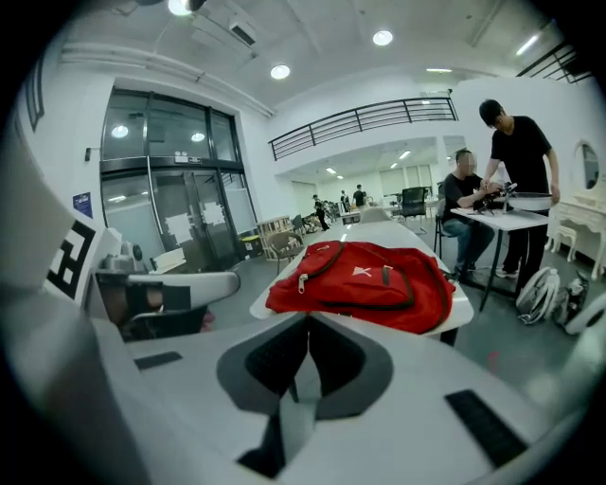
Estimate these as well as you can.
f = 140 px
What depth would a depth sensor at the camera report for the surface at (236,169), in centimetres?
354

What's the z-distance of the surface at (379,129) from the camera, in centimetres?
317

Looking at this photo, what's the depth of the surface at (410,124), in centimetres?
277

Guess how far the surface at (376,283) is from the lens. In centimetres, please.
30

How much further away from here is the surface at (285,208) than the surface at (339,139), in centimetres?
142

How far does the surface at (312,305) lie from the point of view of this shot, in centimetres?
32

What is the distance between the surface at (410,124) and the surface at (379,129), measured point to point, in centimetres?
92

I'm wondering how far the surface at (339,139) is from the surface at (312,305). In centimetres, please.
475

